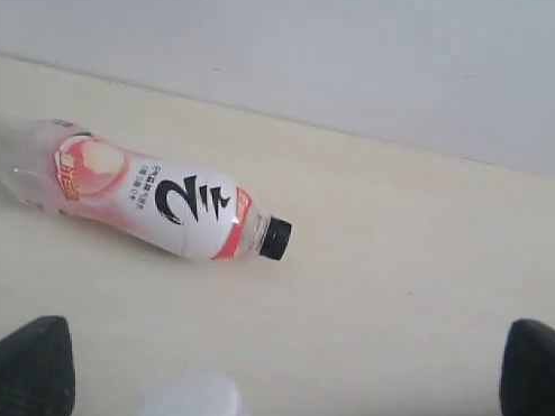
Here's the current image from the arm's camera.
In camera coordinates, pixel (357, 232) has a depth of 19 inches.
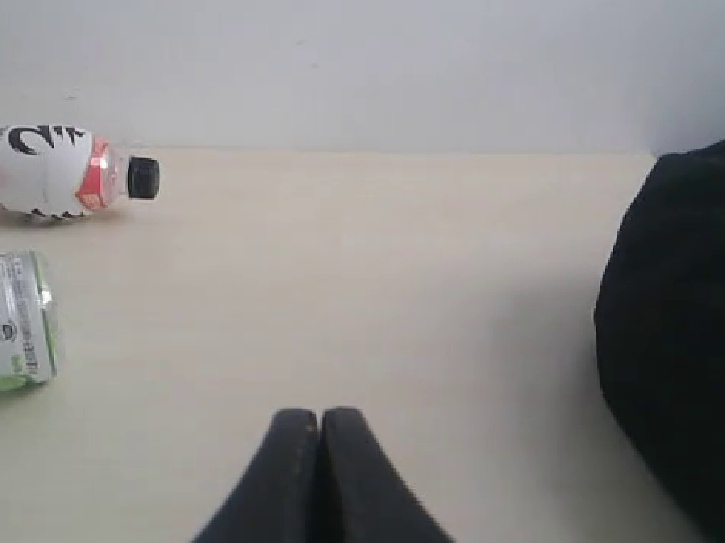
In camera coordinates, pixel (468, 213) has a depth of 24 inches.
